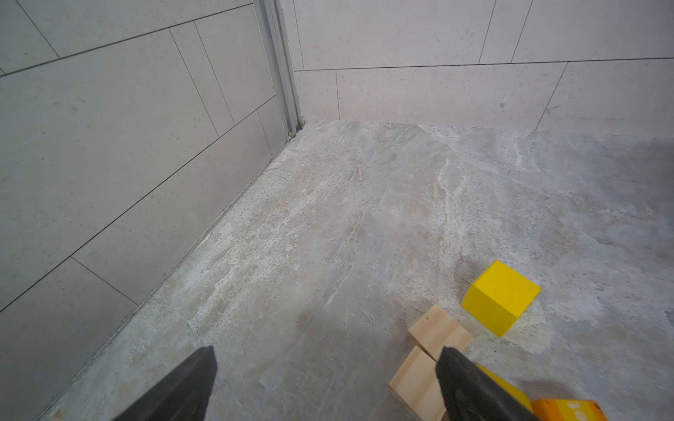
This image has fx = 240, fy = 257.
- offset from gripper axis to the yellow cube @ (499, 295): 11.7 cm to the right, 2.2 cm down.
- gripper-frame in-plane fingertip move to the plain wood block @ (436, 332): 7.7 cm to the right, 4.7 cm down.
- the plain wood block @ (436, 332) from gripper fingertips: 10.4 cm.
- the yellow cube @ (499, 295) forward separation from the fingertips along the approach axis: 5.7 cm.
